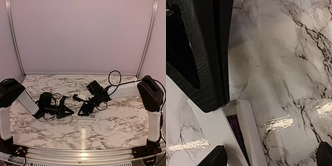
### Sideways distance, fingertips to the battery @ (235, 126)? Reply in plain English.
That's 2.6 centimeters to the left.

### Estimate the camera's range to the battery @ (235, 126). Reply in plain English.
Roughly 10.5 centimeters from the viewpoint.

### From where the fingers are now, what move reaches the cover plate @ (216, 132)? Give all three directions. Reply in plain English.
About 3.7 centimeters to the left, 1.3 centimeters up and 0.5 centimeters forward.

